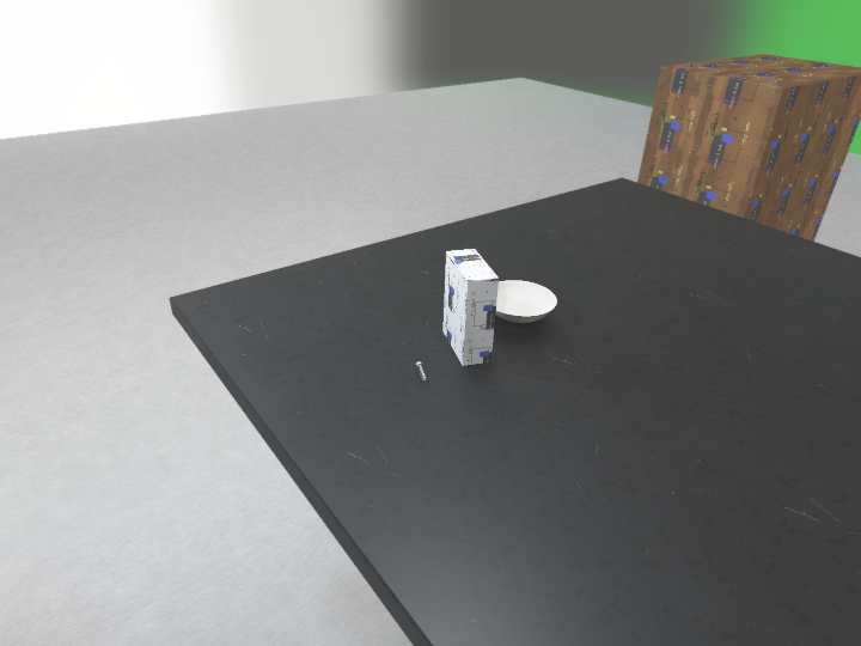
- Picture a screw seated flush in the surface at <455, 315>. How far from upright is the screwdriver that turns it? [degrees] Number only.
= 90
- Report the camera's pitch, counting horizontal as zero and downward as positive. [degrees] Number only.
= 31
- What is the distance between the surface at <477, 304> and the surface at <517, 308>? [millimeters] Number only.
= 169
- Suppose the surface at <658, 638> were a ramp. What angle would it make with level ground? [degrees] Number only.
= 0
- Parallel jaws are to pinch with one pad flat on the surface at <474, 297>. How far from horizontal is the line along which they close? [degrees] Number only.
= 0
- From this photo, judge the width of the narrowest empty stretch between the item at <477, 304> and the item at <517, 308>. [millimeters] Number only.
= 30
